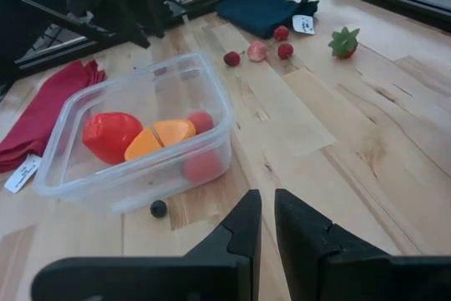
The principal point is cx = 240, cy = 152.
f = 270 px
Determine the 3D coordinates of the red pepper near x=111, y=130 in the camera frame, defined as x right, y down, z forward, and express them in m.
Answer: (-0.134, -0.022, 0.279)
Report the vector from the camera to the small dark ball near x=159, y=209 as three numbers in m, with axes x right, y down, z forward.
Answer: (-0.074, 0.052, 0.248)
